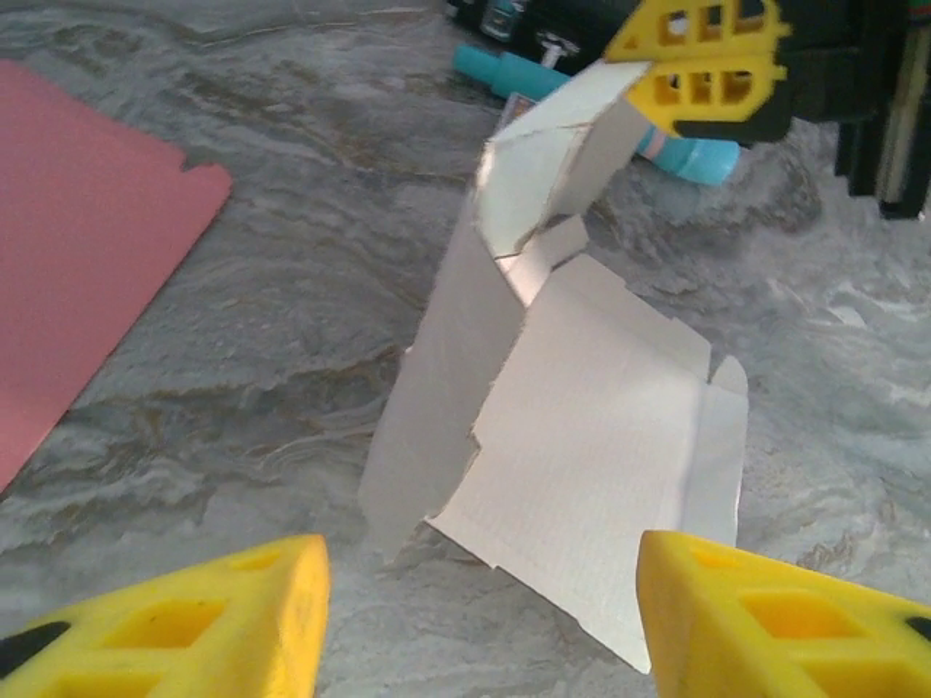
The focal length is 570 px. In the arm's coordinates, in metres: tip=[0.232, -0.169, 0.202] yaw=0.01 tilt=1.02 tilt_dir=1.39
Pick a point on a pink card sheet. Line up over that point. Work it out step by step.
Pink card sheet: at (105, 211)
Where the gripper would land: (350, 644)
Error right in the image ≈ -0.154 m
Error up in the image ≈ 0.199 m
Image right, in the arm's axes = (cos(yaw), sin(yaw)) = (cos(0.01), sin(0.01)) = (1.000, 0.010)
Image up, in the arm's axes = (-sin(yaw), cos(yaw)) = (-0.010, 1.000)
Move = error right × image right + error up × image up = -0.154 × (1.000, 0.010) + 0.199 × (-0.010, 1.000) = (-0.156, 0.197) m
Goal = tip + move = (0.232, -0.169) + (-0.156, 0.197) = (0.076, 0.028) m
Length of the move = √((-0.156)² + 0.197²) = 0.251 m
Already lined up (within 0.02 m)? 0.251 ≥ 0.02, so no
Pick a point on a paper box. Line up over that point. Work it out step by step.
Paper box: at (557, 422)
Where the gripper would land: (350, 644)
Error right in the image ≈ 0.105 m
Error up in the image ≈ 0.119 m
Image right, in the arm's axes = (cos(yaw), sin(yaw)) = (cos(0.01), sin(0.01)) = (1.000, 0.010)
Image up, in the arm's axes = (-sin(yaw), cos(yaw)) = (-0.010, 1.000)
Move = error right × image right + error up × image up = 0.105 × (1.000, 0.010) + 0.119 × (-0.010, 1.000) = (0.104, 0.120) m
Goal = tip + move = (0.232, -0.169) + (0.104, 0.120) = (0.336, -0.049) m
Length of the move = √(0.104² + 0.120²) = 0.159 m
Already lined up (within 0.02 m)? 0.159 ≥ 0.02, so no
